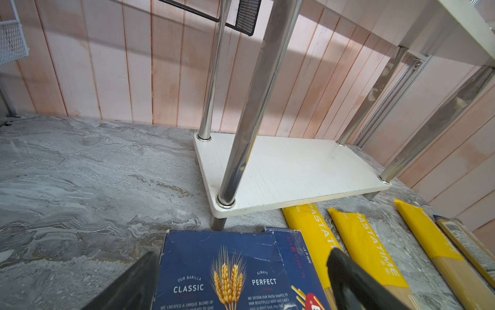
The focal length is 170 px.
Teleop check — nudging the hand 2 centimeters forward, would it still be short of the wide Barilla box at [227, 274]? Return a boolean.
true
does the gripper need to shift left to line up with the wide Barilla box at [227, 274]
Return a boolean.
true
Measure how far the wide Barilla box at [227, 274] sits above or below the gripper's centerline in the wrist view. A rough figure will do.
The up/down offset of the wide Barilla box at [227, 274] from the tool axis, in the end effector's frame, is 9 centimeters down.
